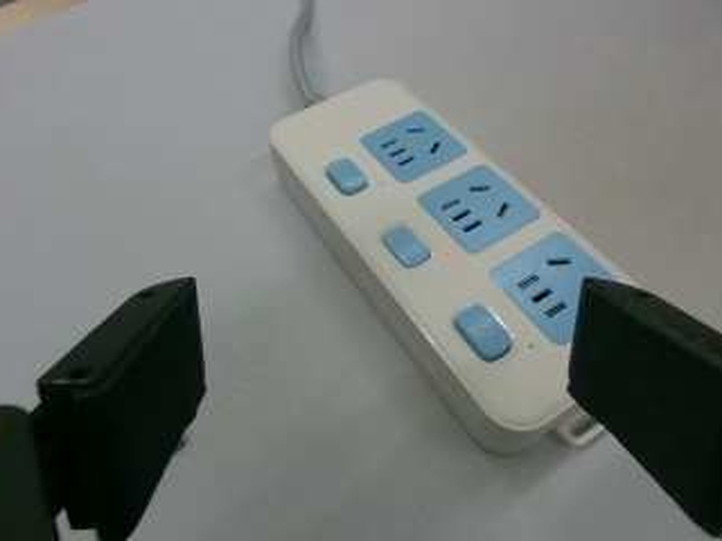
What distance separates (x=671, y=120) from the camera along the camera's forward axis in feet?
0.841

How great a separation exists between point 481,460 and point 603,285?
9.5 cm

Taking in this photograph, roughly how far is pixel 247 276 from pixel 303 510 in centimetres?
9.7

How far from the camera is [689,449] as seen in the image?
0.072m

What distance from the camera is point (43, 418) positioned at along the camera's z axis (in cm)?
6.4

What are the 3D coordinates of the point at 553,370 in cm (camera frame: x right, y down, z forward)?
(6.0, 3.1, 15.3)

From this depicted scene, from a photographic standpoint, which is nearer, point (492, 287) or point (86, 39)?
point (492, 287)

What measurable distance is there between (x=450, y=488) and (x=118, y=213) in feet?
0.630

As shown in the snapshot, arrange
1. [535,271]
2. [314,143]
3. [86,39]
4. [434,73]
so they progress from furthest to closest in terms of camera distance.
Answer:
1. [86,39]
2. [434,73]
3. [314,143]
4. [535,271]

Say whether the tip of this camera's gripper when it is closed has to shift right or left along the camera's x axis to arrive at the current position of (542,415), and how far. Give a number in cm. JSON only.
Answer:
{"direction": "right", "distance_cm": 4.7}

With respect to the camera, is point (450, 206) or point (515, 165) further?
point (515, 165)

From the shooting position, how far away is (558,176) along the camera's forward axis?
237 millimetres

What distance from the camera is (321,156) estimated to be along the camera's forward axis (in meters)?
0.208

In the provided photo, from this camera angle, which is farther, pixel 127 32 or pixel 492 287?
pixel 127 32

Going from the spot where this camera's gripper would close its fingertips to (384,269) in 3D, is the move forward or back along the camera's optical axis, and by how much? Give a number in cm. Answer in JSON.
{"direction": "forward", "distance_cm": 6.1}

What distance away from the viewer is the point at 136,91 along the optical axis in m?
0.290

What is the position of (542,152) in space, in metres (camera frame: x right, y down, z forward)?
(0.091, -0.059, 0.246)

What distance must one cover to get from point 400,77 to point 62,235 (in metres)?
0.199

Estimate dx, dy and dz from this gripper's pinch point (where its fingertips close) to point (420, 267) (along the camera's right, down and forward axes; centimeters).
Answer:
(1.4, -0.9, 6.1)

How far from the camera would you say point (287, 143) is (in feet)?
0.705

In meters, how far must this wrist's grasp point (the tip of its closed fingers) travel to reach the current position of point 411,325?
0.056

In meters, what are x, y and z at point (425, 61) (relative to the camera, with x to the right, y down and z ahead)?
(0.038, -0.126, 0.295)

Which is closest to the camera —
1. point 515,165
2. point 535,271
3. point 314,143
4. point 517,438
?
point 517,438

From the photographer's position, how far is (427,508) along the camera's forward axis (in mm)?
156

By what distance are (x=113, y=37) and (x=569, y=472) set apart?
1.197ft

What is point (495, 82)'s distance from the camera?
0.281m

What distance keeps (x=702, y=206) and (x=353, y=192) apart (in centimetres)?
16.0
